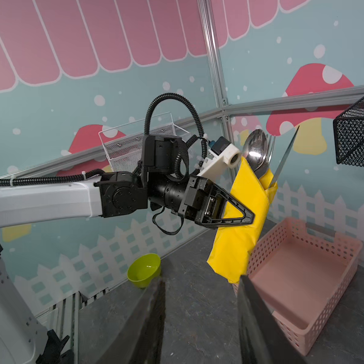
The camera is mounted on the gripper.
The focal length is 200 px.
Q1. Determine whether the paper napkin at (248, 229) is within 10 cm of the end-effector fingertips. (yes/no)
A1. no

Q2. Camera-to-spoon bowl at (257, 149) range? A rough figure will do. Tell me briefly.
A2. Estimated at 33 cm.

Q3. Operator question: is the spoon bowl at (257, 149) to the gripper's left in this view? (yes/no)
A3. no

